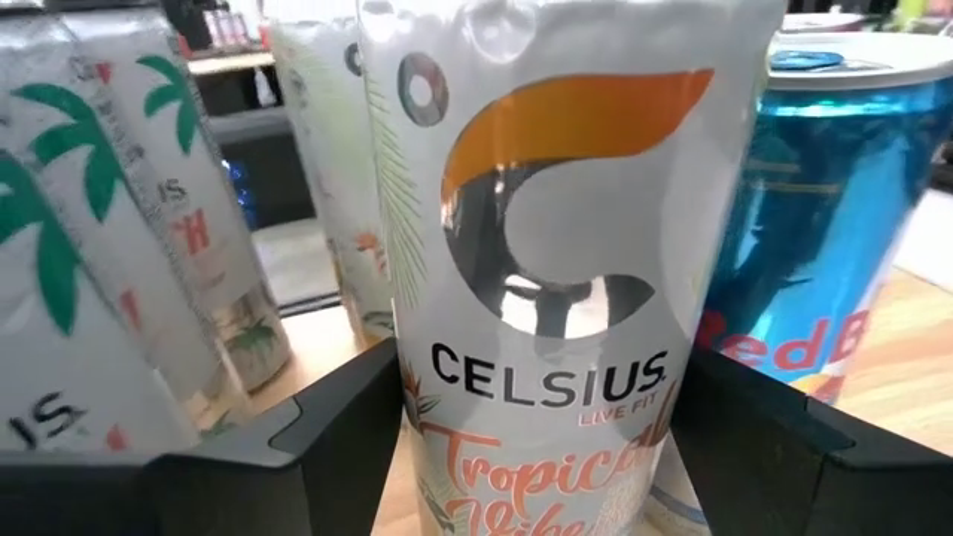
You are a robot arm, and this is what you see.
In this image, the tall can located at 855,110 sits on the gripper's right.
